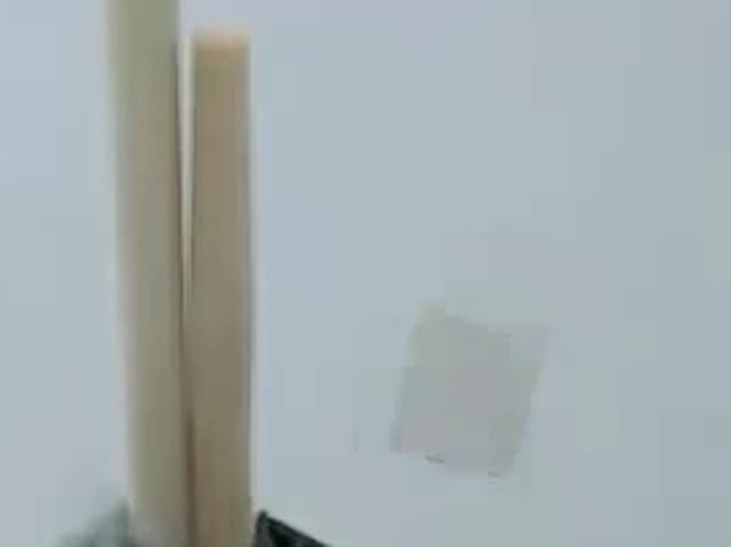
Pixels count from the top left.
What distance is the surface at (610, 28) from the camera at? No need to be exact.
Approximately 44 centimetres.

Estimate the distance between the camera and the surface at (281, 171). No need to be exact.
Approximately 42 centimetres.

Could you estimate how far the surface at (279, 445) is from the camera? No need to be exact.
Approximately 44 centimetres.

Depth to the surface at (664, 214), please. No need to be exact.
Approximately 46 centimetres.

How far from the camera would you say the surface at (718, 90) is? No need to be exact.
Approximately 45 centimetres.

What distance separates the surface at (333, 507) from the camera? No need to be exact.
Approximately 45 centimetres.

How far does the surface at (716, 467) lie from the point of view of this shot? No need to be exact.
Approximately 48 centimetres.

Not the pixel distance, the real one: how far is the surface at (333, 507) from the surface at (279, 445)? No need to be exact.
Approximately 3 centimetres.

